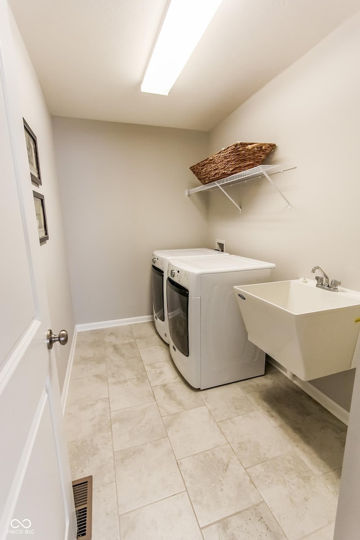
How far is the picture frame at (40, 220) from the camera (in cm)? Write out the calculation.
Opposite edges: (37, 192), (44, 242)
Actual span ≈ 33.3 cm
Span in the image = √((44 - 37)² + (242 - 192)²) = 50 px
Focal length ≈ 240 px
Distance = focal length · actual span / span in the image = 240 · 33.3 / 50 = 159.8 cm
